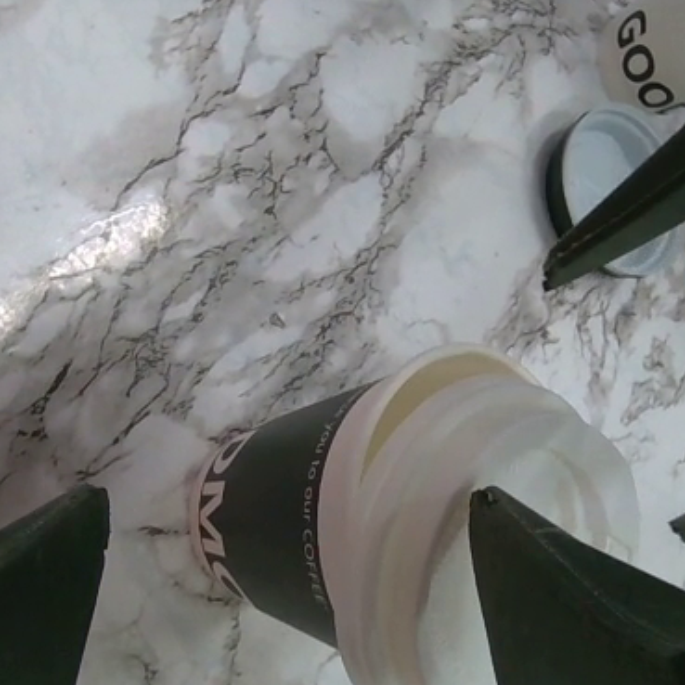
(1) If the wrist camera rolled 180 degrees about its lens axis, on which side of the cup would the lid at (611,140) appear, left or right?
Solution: left
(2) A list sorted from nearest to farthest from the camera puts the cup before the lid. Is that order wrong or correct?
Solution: correct
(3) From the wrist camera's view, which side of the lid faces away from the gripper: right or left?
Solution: right
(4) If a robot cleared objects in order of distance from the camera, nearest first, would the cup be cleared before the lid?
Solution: yes
